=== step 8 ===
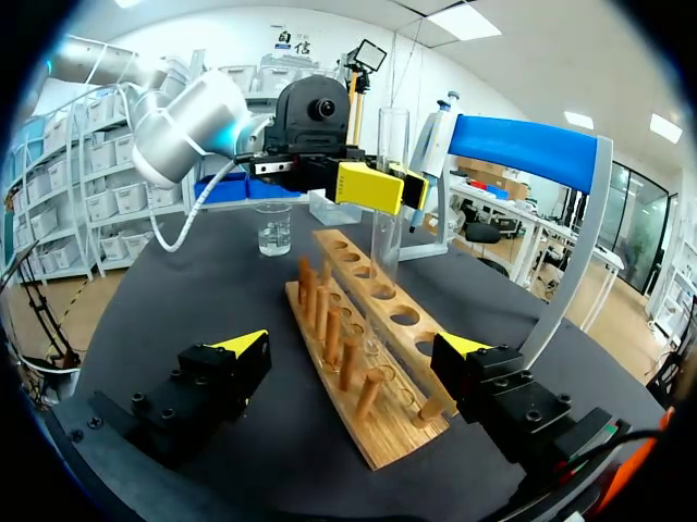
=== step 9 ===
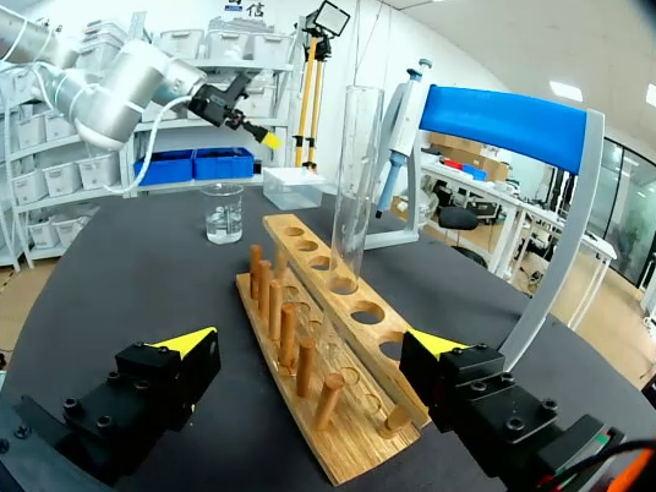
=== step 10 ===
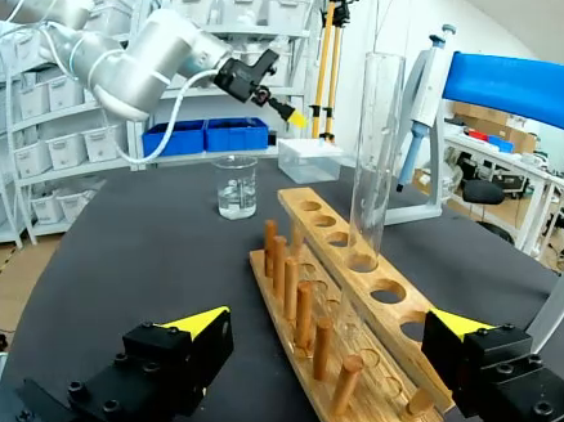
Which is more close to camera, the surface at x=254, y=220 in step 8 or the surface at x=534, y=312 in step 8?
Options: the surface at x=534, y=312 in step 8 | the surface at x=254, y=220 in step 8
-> the surface at x=534, y=312 in step 8
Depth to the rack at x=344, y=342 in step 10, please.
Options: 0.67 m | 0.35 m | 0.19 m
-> 0.19 m
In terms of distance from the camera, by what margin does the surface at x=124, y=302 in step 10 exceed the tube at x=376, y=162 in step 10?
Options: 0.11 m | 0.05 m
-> 0.11 m
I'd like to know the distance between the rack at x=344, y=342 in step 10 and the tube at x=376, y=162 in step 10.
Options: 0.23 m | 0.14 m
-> 0.14 m
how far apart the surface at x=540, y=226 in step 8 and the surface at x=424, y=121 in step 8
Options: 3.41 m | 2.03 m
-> 2.03 m
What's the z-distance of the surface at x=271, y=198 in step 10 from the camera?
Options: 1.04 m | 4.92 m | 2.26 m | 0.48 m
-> 0.48 m
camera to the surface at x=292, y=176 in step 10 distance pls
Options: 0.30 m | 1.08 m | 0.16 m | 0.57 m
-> 0.57 m
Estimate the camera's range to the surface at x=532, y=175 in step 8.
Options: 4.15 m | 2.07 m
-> 4.15 m
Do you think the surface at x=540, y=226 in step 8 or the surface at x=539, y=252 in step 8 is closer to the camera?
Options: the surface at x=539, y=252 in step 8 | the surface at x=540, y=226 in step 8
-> the surface at x=540, y=226 in step 8
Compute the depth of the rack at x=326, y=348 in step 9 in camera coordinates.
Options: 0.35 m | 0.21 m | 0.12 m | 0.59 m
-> 0.21 m
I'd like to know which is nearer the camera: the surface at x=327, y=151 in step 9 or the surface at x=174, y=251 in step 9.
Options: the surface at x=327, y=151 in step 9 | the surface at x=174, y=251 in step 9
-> the surface at x=174, y=251 in step 9
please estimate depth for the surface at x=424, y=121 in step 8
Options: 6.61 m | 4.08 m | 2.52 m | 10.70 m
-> 2.52 m
